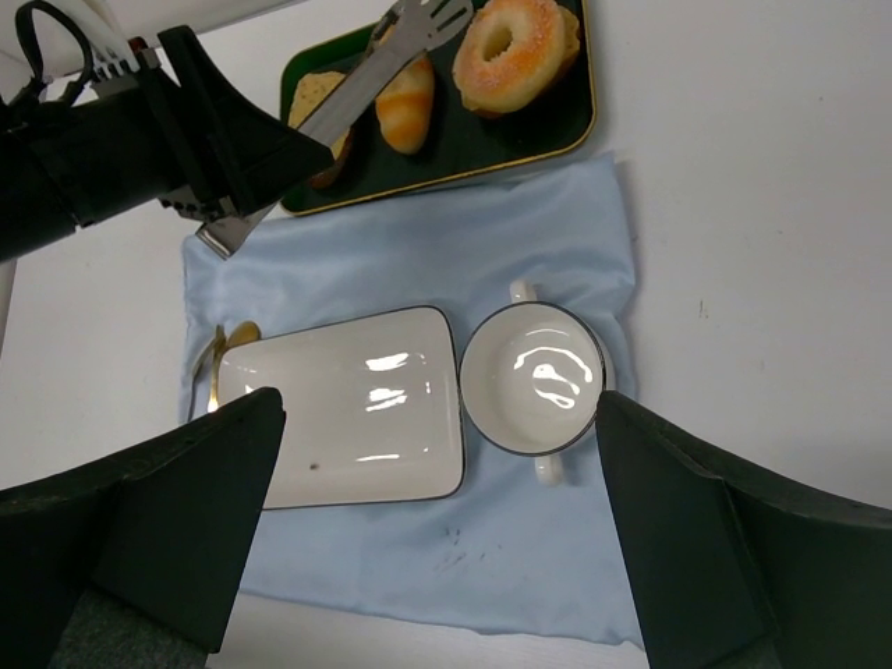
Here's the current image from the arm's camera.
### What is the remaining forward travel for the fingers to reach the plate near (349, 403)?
Roughly 17.6 centimetres

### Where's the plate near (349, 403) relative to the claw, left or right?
Left

